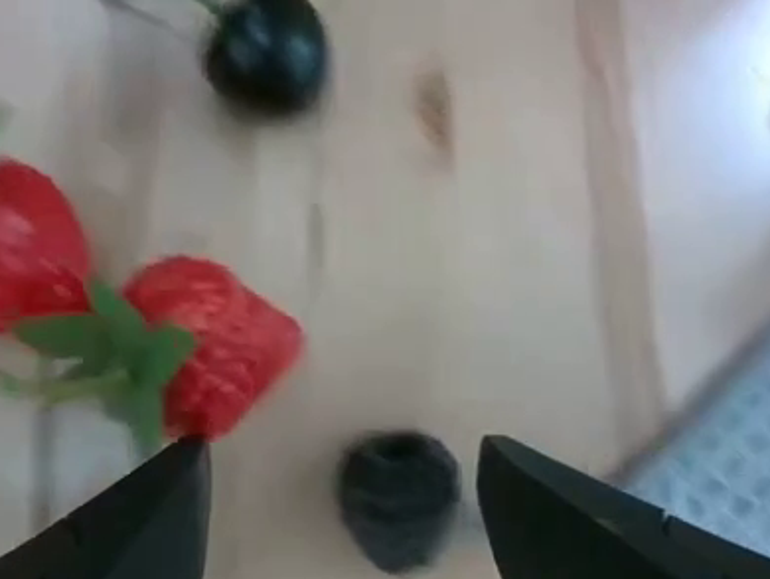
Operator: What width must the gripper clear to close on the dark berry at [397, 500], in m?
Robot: 0.023 m
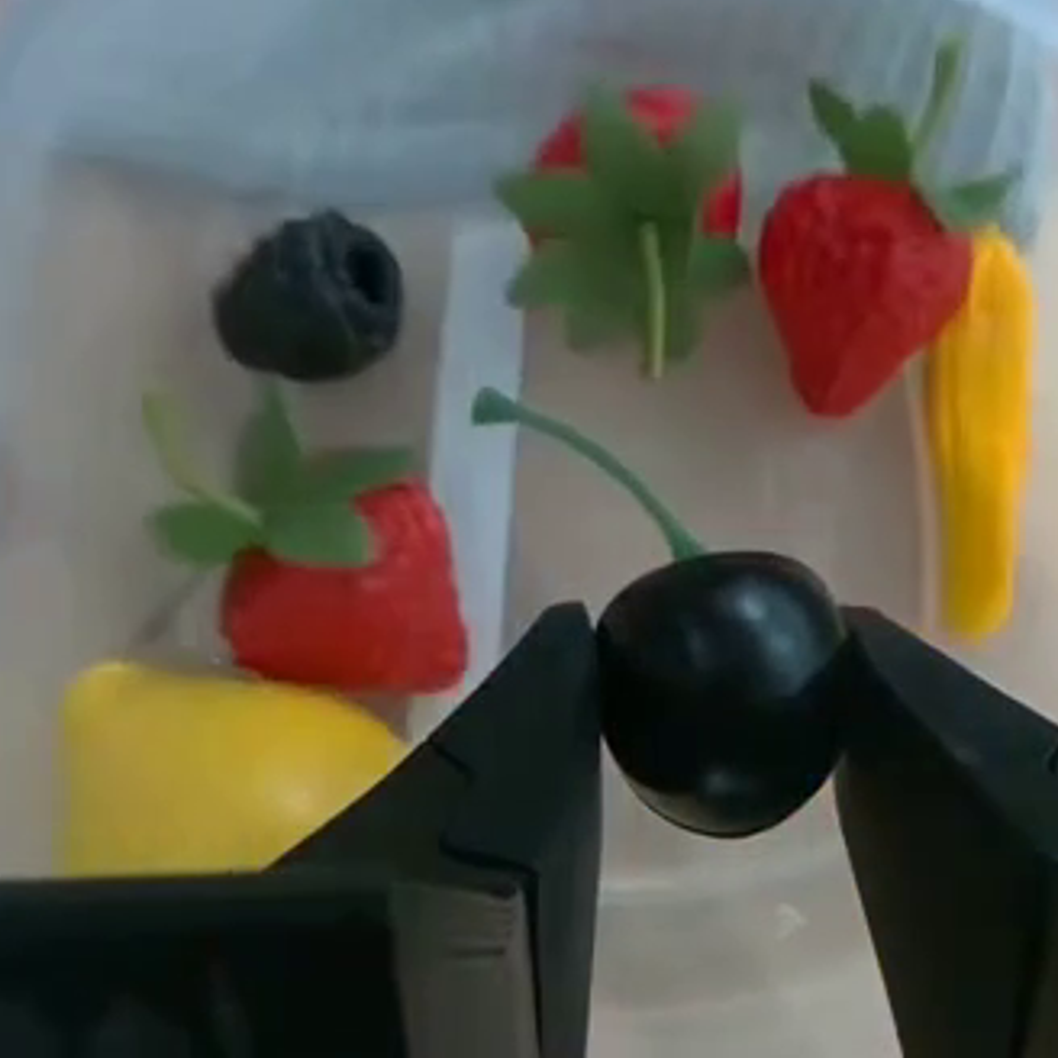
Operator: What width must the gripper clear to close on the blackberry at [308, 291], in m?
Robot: 0.026 m
